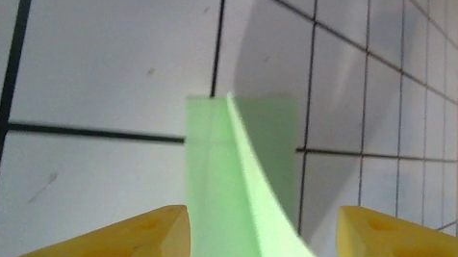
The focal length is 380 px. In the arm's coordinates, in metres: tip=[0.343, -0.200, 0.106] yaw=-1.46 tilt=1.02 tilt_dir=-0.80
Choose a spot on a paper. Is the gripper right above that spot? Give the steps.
Paper: at (239, 218)
Spot straight below the gripper: (74, 182)
Gap right in the picture ~ 0.100 m
Gap up in the picture ~ -0.033 m
Picture right, in the arm's axes = (cos(yaw), sin(yaw)) = (cos(-1.46), sin(-1.46)) = (0.111, -0.994)
Picture up, in the arm's axes = (-sin(yaw), cos(yaw)) = (0.994, 0.111)
Move = gap right * picture right + gap up * picture up = 0.100 * (0.111, -0.994) + (-0.033) * (0.994, 0.111) = (-0.022, -0.103) m
Target = tip + move = (0.343, -0.200) + (-0.022, -0.103) = (0.321, -0.303) m
Length of the move = sqrt((-0.022)**2 + (-0.103)**2) = 0.105 m
Lined up (within 0.02 m)? 0.105 >= 0.02, so no
